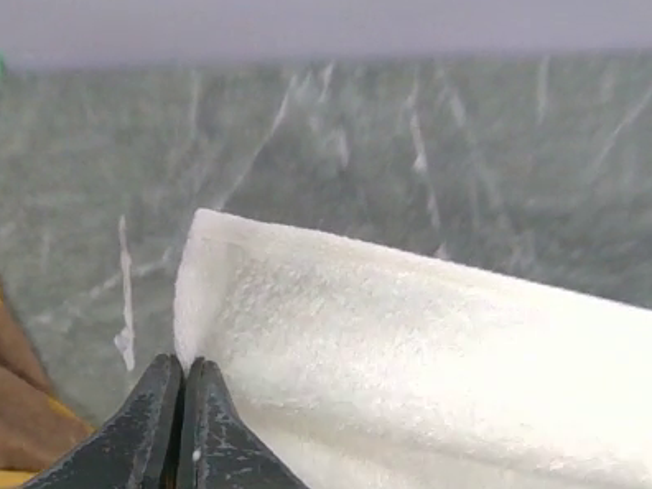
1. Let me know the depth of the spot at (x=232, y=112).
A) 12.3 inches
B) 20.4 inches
B
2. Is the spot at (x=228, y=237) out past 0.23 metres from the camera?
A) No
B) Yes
A
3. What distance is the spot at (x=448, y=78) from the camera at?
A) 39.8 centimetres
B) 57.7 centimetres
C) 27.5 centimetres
B
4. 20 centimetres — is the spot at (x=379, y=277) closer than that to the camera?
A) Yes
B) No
A
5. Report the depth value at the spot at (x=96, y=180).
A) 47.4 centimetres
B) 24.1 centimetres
A
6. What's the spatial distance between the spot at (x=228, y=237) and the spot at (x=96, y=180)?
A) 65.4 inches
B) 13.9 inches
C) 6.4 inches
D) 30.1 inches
B
